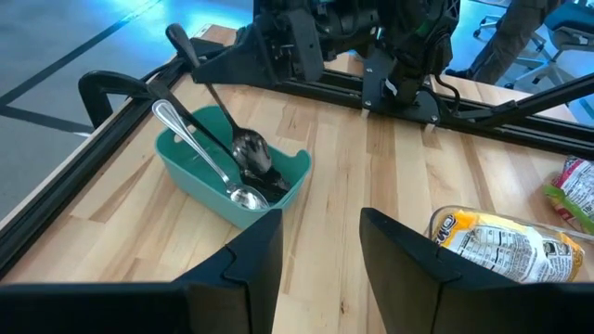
Operator: Tell me how far into the scene the point at column 401, row 164 sits, measured from the camera. In cm, please.
Robot: 42.1 cm.
Operator: Tell me how far into the scene the point at column 238, row 122 sits, measured from the camera. In cm, please.
Robot: 43.6 cm.
Operator: Tell me how far into the scene the point at column 409, row 37 sits, measured from the camera. In cm, please.
Robot: 38.8 cm.
Operator: Tell me how far into the scene the point at column 109, row 65 sits, measured from the camera. In cm, please.
Robot: 193.4 cm.
Operator: Tell me how far into the scene the point at column 315, row 137 sits, measured from the camera. In cm, please.
Robot: 43.6 cm.
Operator: Tell me how far into the scene the point at column 125, row 224 sits, measured from the camera. In cm, please.
Robot: 31.0 cm.
Operator: Would the point at column 457, row 202 be more than 80 cm from the camera in this shot? True or false?
Robot: False.
